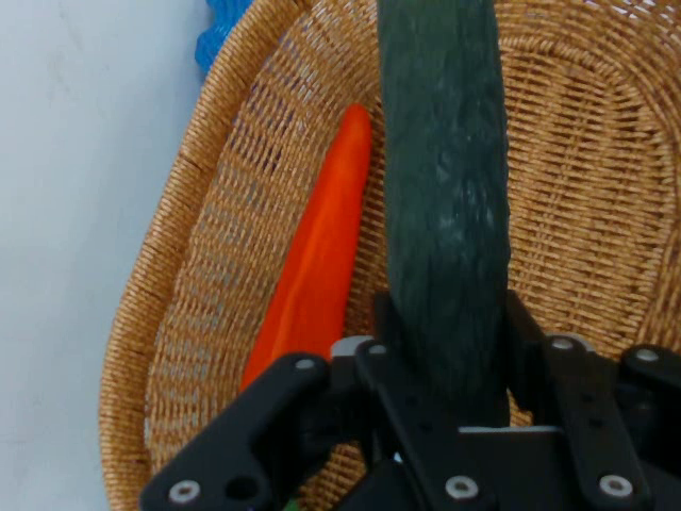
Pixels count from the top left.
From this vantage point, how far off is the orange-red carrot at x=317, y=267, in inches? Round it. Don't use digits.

thirteen inches

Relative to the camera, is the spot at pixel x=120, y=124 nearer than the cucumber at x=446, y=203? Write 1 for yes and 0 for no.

0

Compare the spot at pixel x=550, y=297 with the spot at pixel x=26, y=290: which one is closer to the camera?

the spot at pixel x=550, y=297

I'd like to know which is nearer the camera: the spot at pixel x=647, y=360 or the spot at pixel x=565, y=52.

the spot at pixel x=647, y=360

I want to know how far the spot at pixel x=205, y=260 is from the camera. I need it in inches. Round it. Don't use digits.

fourteen inches

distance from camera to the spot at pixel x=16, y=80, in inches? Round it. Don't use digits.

sixteen inches

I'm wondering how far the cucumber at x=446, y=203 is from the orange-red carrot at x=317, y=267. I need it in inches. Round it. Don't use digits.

six inches

